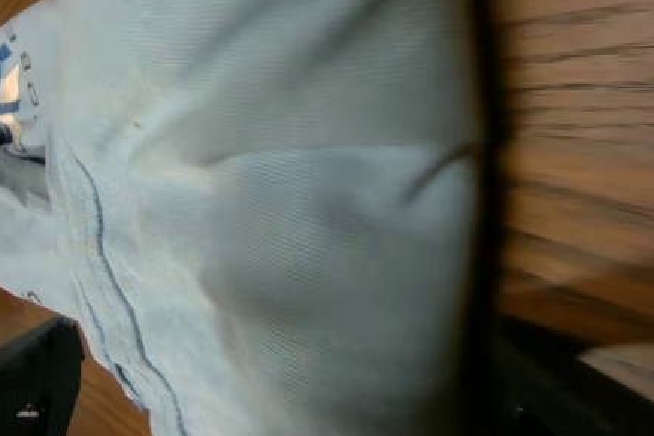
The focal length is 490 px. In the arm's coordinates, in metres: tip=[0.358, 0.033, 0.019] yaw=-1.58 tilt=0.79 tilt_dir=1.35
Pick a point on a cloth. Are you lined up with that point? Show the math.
Cloth: pixel (248, 211)
Spot straight below the gripper: (278, 344)
Offset right in the picture ≈ -0.007 m
Offset up in the picture ≈ 0.026 m
Picture right, in the arm's axes = (cos(yaw), sin(yaw)) = (cos(-1.58), sin(-1.58)) = (-0.009, -1.000)
Picture up, in the arm's axes = (-sin(yaw), cos(yaw)) = (1.000, -0.009)
Move = offset right × picture right + offset up × picture up = -0.007 × (-0.009, -1.000) + 0.026 × (1.000, -0.009) = (0.026, 0.007) m
Goal = tip + move = (0.358, 0.033) + (0.026, 0.007) = (0.384, 0.040) m
Distance to move = √(0.026² + 0.007²) = 0.027 m
Lined up (within 0.02 m)? 0.027 ≥ 0.02, so no
